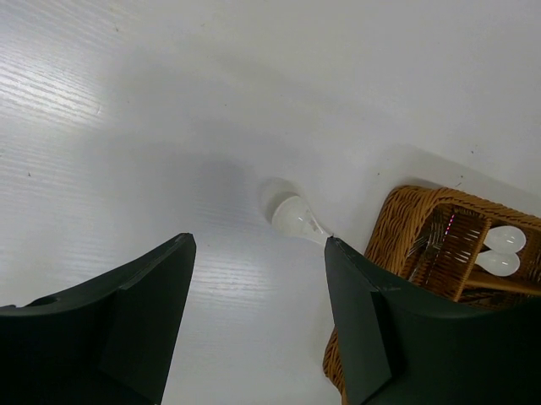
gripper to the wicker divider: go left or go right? right
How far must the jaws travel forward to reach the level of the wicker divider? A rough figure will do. 13 cm
